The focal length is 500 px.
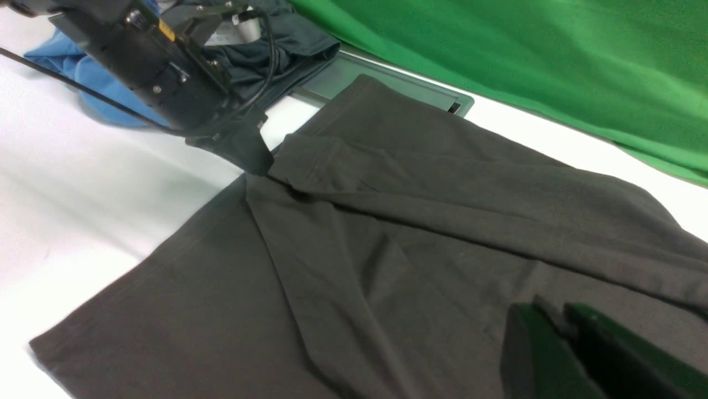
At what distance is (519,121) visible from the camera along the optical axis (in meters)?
0.632

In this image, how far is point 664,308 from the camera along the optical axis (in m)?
0.463

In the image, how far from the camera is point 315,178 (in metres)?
0.579

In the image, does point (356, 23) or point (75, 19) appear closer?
point (75, 19)

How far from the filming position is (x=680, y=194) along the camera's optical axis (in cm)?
55.0

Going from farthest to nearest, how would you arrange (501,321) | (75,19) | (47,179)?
(47,179) → (501,321) → (75,19)

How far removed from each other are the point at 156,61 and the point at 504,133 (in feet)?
1.325

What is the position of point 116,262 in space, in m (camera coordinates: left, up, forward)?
(0.256, -0.055, 0.521)

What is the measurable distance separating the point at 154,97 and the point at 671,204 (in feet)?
1.723

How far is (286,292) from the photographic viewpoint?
1.587 ft

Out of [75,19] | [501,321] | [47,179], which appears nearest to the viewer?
[75,19]

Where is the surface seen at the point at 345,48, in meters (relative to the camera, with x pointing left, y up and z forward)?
(0.027, 0.235, 0.738)

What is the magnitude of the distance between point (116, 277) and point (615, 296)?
0.487 meters

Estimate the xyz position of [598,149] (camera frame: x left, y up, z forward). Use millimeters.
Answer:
(-276, 70, 596)

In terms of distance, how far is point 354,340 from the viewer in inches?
17.78

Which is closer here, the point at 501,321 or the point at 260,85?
the point at 501,321

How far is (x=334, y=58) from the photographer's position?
725 mm

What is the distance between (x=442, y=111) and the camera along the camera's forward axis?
631 millimetres

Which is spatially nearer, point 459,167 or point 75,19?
point 75,19

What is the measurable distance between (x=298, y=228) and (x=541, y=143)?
1.012ft

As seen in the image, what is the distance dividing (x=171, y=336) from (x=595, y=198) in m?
0.453

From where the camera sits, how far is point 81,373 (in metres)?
0.446

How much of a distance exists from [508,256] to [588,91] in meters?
0.230
